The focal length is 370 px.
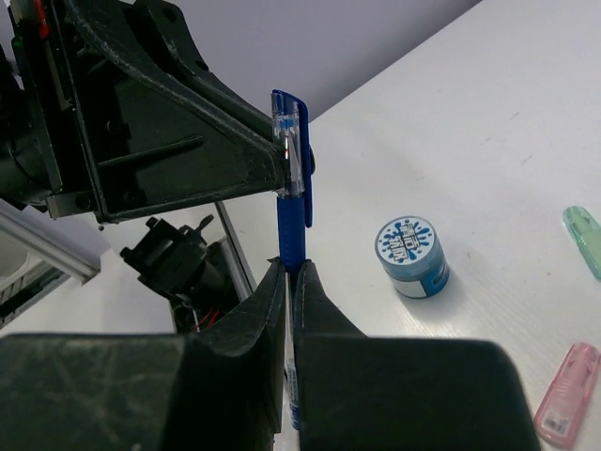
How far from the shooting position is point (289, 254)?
139mm

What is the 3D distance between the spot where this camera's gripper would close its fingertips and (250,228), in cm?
47.0

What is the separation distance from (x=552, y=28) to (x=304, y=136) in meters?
0.651

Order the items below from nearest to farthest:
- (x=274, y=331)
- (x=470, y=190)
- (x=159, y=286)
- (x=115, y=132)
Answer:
(x=274, y=331) → (x=115, y=132) → (x=159, y=286) → (x=470, y=190)

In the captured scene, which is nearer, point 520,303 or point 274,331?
point 274,331

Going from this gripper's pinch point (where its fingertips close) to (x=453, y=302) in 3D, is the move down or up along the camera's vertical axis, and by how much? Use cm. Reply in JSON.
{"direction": "down", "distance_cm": 6.4}

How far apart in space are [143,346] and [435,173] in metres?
0.512

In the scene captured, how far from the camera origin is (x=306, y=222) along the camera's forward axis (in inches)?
5.76

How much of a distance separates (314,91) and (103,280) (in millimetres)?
560

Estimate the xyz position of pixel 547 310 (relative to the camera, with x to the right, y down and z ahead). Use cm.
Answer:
(22.2, 8.2, 34.0)

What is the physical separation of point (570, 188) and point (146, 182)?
1.426 feet

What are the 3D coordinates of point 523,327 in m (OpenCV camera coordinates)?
(0.200, 0.098, 0.341)

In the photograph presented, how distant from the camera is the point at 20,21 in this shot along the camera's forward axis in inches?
5.75

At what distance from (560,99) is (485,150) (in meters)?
0.120

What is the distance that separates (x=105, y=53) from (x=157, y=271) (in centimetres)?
32.8

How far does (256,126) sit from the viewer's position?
0.488 feet

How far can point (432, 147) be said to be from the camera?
535mm

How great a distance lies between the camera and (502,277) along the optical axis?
37.7 centimetres

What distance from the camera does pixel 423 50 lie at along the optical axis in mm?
705

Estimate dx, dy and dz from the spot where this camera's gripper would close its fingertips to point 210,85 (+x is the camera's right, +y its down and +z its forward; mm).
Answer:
(-37, -79, 12)

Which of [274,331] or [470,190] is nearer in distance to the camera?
[274,331]

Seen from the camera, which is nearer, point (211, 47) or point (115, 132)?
point (115, 132)

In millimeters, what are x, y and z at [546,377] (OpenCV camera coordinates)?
(202, 131, 310)

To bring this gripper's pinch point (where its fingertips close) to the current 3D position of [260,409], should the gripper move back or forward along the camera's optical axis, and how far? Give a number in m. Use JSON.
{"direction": "back", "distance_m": 0.089}

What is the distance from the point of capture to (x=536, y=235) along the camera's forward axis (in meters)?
0.387

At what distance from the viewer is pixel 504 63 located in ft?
1.894

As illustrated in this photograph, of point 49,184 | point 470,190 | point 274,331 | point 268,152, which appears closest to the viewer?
point 274,331
